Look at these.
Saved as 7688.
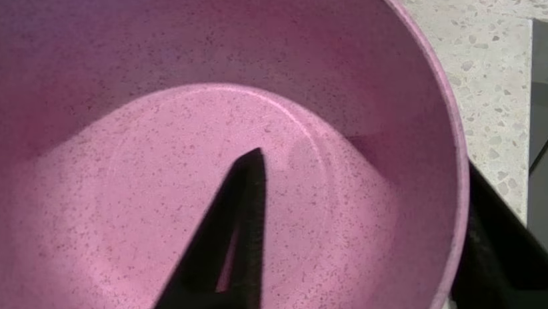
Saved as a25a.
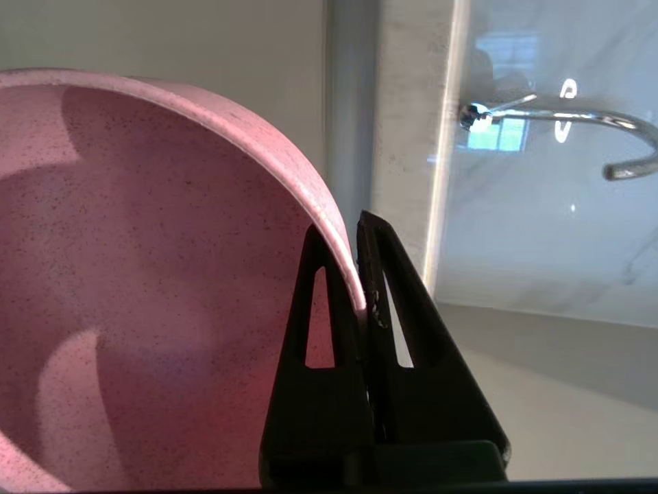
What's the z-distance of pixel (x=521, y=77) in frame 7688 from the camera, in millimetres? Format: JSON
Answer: {"estimate_mm": 167}
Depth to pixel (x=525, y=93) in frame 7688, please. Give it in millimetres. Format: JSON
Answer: {"estimate_mm": 163}
